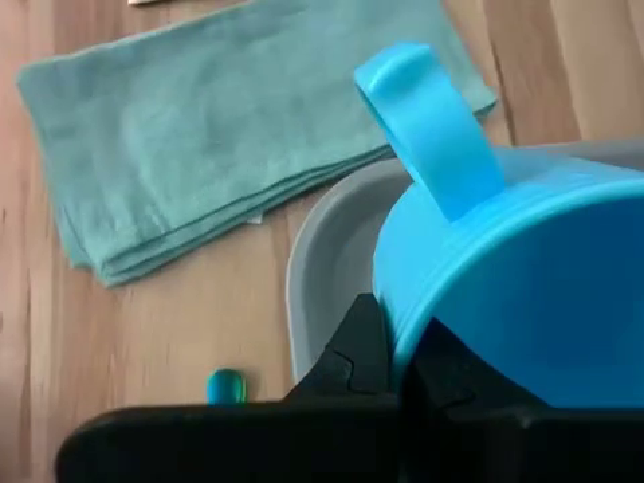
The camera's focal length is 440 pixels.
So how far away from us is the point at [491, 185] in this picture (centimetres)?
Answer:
about 7.9 cm
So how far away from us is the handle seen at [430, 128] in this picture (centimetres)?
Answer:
about 7.8 cm
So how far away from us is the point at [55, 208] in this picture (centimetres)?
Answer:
about 23.4 cm
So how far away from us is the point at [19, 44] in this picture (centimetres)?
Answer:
about 25.9 cm
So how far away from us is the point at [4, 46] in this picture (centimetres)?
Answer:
about 25.8 cm
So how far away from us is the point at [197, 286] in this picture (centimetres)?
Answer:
about 23.2 cm
